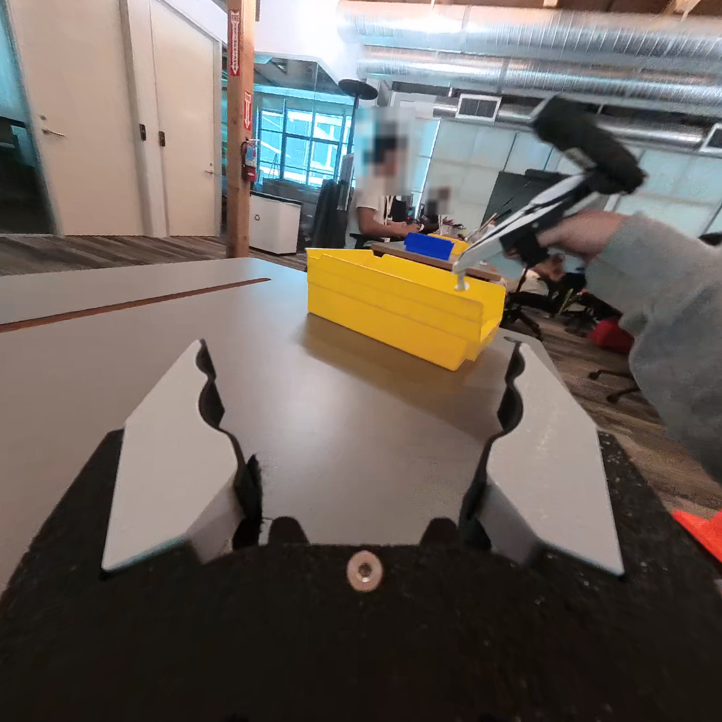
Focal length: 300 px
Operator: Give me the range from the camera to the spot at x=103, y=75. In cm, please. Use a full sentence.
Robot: The spot at x=103, y=75 is at a depth of 300.0 cm.
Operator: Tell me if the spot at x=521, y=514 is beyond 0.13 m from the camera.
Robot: No.
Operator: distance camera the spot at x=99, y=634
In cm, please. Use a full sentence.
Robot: The camera is separated from the spot at x=99, y=634 by 4.6 cm.
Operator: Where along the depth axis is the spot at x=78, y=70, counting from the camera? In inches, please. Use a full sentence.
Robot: The spot at x=78, y=70 appears at a camera distance of 110.9 in.
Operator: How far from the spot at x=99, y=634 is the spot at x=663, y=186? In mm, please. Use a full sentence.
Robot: The estimated distance from the spot at x=99, y=634 to the spot at x=663, y=186 is 7389 mm.
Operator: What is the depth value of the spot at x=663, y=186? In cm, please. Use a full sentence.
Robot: The camera sees the spot at x=663, y=186 at a depth of 483.2 cm.
